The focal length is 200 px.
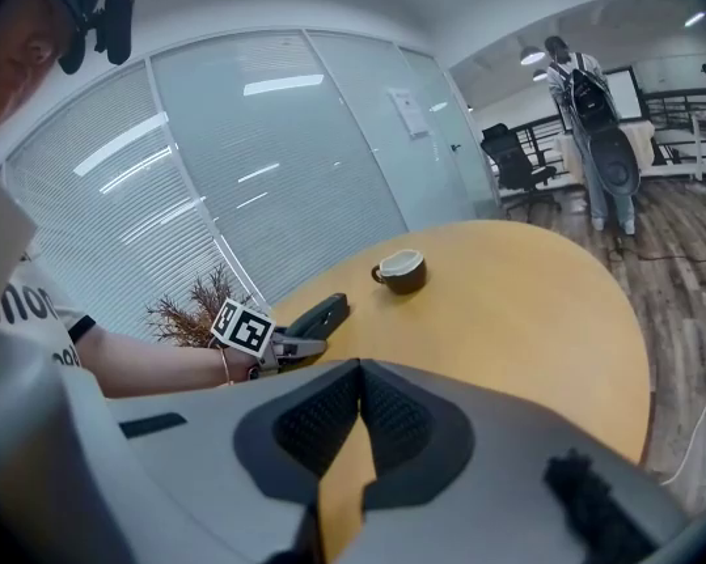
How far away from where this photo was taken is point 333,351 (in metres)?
0.373

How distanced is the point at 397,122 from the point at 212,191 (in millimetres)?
1415

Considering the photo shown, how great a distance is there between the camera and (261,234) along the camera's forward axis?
0.892 metres

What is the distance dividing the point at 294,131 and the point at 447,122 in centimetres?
178.8

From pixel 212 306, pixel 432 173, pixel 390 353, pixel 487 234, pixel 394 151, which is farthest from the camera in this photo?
pixel 432 173

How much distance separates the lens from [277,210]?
91.5 centimetres

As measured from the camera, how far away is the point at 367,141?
1133mm

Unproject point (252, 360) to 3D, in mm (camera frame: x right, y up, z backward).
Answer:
(-172, -137, -315)

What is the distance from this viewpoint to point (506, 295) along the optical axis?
25.5cm

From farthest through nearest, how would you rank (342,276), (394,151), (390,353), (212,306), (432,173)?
1. (432,173)
2. (394,151)
3. (342,276)
4. (212,306)
5. (390,353)

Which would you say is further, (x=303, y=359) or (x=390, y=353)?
(x=303, y=359)

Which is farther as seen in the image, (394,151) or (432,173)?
(432,173)

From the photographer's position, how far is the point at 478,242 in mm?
421

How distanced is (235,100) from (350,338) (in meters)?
1.267

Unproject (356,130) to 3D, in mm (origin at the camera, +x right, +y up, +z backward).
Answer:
(15, 1000, -1084)

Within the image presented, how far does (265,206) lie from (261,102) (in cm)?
61.1

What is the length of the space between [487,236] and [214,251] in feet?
3.391

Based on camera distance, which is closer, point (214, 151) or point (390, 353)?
point (390, 353)

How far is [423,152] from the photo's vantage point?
142.3 centimetres

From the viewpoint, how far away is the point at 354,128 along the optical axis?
107.4 cm

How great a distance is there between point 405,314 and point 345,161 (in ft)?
3.534

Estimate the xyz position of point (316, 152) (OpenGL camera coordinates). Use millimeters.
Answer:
(-218, 729, -973)

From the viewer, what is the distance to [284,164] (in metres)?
0.900
